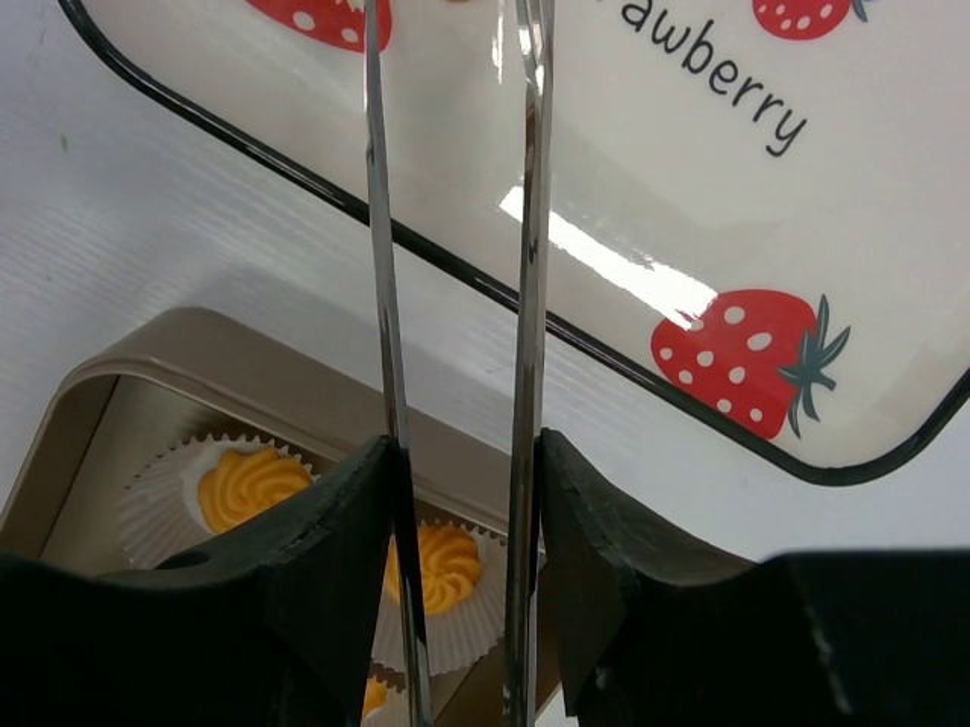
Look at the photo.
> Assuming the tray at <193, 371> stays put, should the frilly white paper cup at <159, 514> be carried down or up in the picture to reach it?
Up
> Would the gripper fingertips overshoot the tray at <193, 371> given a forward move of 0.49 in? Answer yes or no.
No
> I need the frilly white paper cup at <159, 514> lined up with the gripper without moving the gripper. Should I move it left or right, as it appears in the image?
Right
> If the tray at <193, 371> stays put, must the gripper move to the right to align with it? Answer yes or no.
No
